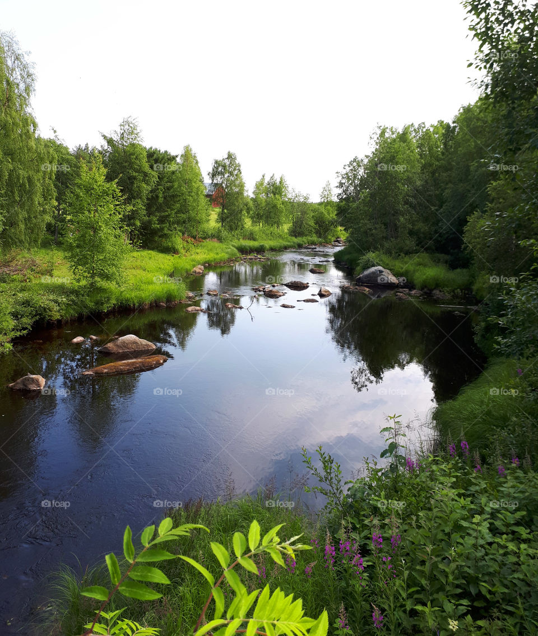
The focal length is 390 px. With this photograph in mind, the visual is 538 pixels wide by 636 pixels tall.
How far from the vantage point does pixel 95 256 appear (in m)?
17.9

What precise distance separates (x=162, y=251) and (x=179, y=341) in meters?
24.9

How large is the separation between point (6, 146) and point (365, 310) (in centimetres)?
2086

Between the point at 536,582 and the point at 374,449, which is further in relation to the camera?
the point at 374,449

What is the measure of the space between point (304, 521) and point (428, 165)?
42.6 metres

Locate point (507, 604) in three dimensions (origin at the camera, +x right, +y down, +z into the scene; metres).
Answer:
(1.83, 2.19, 2.96)

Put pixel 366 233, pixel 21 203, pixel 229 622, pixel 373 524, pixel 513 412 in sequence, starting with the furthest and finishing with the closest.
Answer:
pixel 366 233 → pixel 21 203 → pixel 513 412 → pixel 373 524 → pixel 229 622

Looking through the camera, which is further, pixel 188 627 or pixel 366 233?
pixel 366 233

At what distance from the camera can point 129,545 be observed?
1097 millimetres

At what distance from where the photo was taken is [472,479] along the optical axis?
181 inches

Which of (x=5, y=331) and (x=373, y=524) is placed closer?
(x=373, y=524)

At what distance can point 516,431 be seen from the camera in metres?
6.45

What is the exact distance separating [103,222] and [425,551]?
1851cm

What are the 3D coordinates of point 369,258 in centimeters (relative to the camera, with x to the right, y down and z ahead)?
(932, -551, 3609)

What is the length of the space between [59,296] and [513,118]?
16.4 meters

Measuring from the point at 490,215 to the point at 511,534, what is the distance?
10547 mm

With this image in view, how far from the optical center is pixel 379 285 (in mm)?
32656

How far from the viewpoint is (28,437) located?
896cm

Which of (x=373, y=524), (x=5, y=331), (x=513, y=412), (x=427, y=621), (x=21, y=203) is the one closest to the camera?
(x=427, y=621)

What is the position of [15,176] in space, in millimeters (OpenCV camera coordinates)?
(-12354, -6909, 18906)

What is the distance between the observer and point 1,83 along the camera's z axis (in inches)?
723

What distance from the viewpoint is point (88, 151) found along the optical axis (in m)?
47.4

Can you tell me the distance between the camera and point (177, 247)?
129 ft
